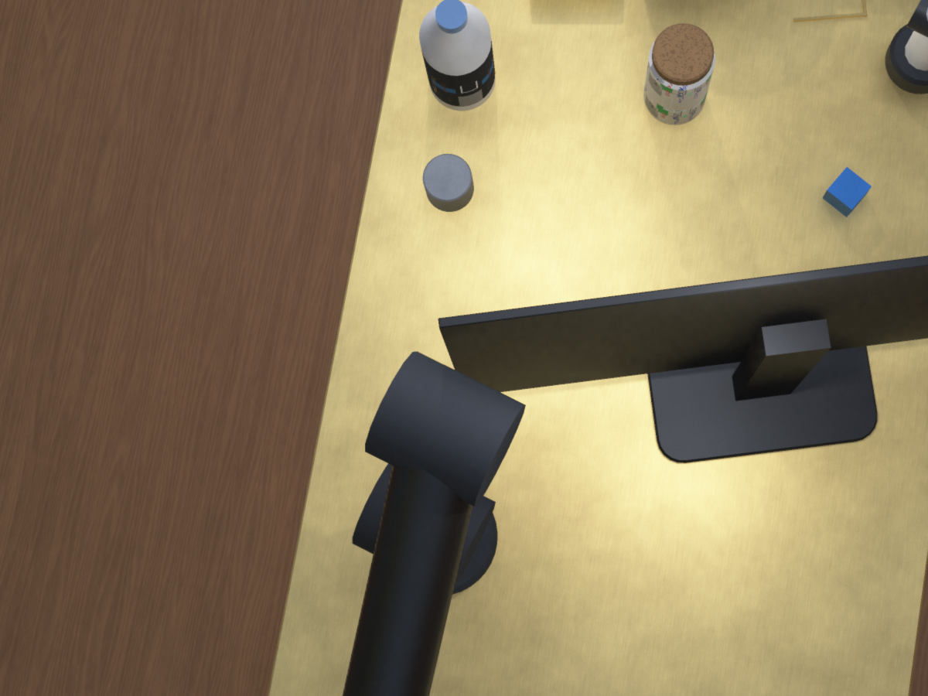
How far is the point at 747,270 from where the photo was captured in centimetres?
179.6

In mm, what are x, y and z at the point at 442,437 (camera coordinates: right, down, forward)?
(-16, 69, 1365)

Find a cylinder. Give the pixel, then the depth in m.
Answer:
(448, 182), 1.782 m

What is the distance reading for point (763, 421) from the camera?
5.771 ft

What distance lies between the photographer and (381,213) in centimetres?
182.7

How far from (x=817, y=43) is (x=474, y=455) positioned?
0.71m

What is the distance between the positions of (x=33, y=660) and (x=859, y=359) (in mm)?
1445

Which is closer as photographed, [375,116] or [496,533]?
[496,533]

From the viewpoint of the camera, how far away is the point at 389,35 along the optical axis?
9.168 feet

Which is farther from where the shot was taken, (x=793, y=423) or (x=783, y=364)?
(x=793, y=423)

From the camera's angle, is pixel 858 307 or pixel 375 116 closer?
pixel 858 307

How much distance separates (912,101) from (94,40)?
1.47 m

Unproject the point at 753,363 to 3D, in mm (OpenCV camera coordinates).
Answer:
(260, 14, 1586)

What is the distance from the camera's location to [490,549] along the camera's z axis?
1.73 m

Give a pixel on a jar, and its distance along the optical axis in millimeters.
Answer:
(678, 73), 1691 millimeters

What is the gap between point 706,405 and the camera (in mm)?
1765

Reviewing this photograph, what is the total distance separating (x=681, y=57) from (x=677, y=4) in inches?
6.91

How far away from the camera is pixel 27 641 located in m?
2.66

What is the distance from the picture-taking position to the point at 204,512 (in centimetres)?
268.0
